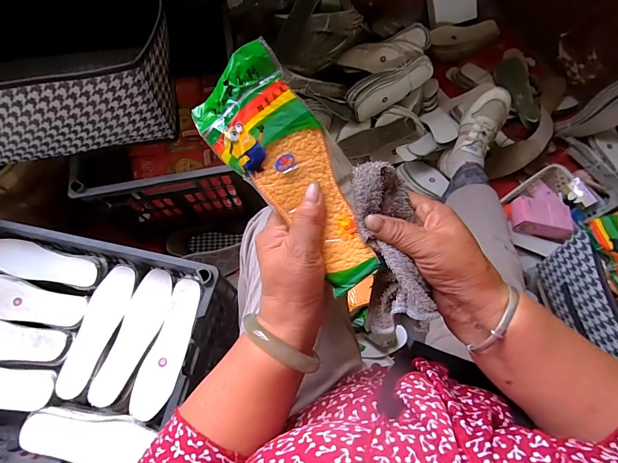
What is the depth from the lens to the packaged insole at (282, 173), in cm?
29.5
